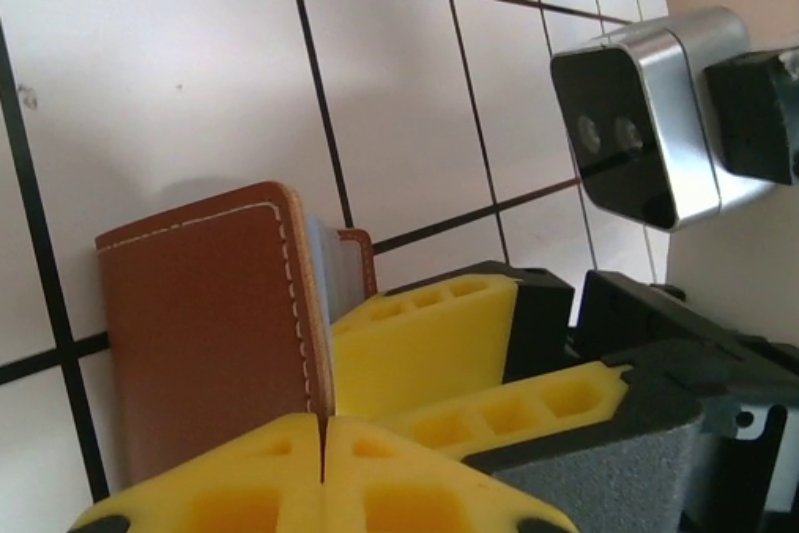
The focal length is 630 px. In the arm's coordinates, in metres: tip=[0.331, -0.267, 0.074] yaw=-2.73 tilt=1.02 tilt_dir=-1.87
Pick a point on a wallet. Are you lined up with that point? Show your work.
Wallet: at (227, 287)
Spot straight below the gripper: (185, 432)
Offset right in the image: about -0.006 m (measured parallel to the ground, though from here the point appears right of the landing spot)
Offset up in the image: about 0.026 m
Image right, in the arm's axes = (cos(yaw), sin(yaw)) = (cos(-2.73), sin(-2.73)) = (-0.916, -0.400)
Image up, in the arm's axes = (-sin(yaw), cos(yaw)) = (0.400, -0.916)
Move = offset right * image right + offset up * image up = -0.006 * (-0.916, -0.400) + 0.026 * (0.400, -0.916) = (0.016, -0.021) m
Goal = tip + move = (0.331, -0.267) + (0.016, -0.021) = (0.347, -0.288) m
Distance to move = sqrt(0.016^2 + (-0.021)^2) = 0.026 m
Lined up (within 0.02 m)? 0.026 >= 0.02, so no
